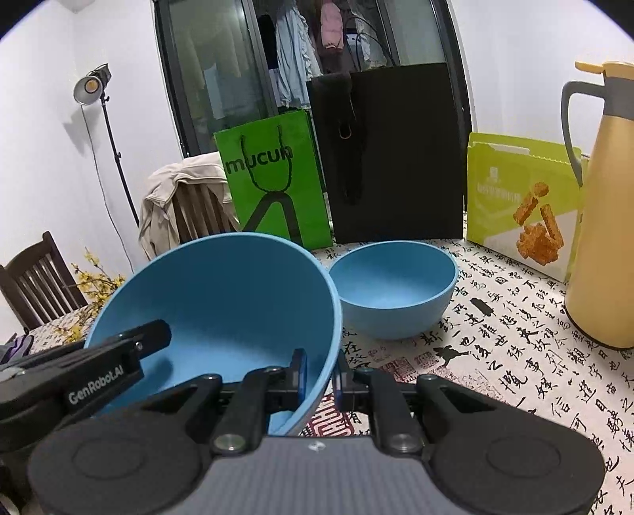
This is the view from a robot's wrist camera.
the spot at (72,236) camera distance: 113.8cm
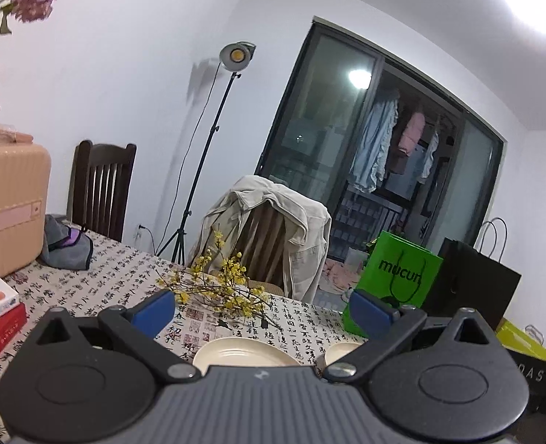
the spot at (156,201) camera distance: 179.6cm
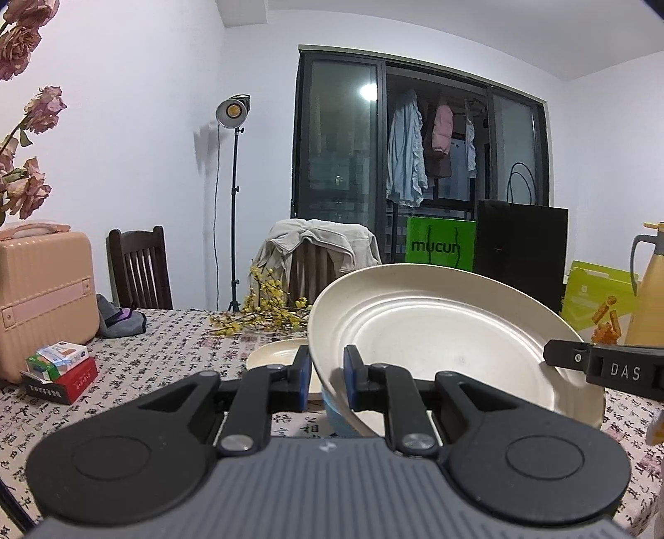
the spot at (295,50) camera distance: 197.4cm
